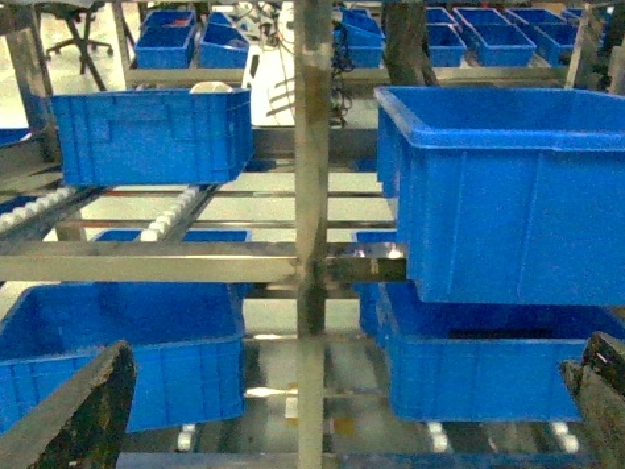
Checking: how far is the surface at column 576, row 171 from the surface at column 429, row 241, in centimeters? Roughly is fine. Reply in plain English.
Roughly 14 cm in a straight line.
Which has more distance from the camera: the surface at column 471, row 389 or the surface at column 576, row 171? Reply in plain English.
Probably the surface at column 471, row 389.
I need to know if the surface at column 429, row 241 is closer than 110 cm to the camera. Return a boolean.
True
Range to the surface at column 413, row 229, in centimeters? Roughly is fine. Reply in plain English.
Roughly 53 cm from the viewpoint.
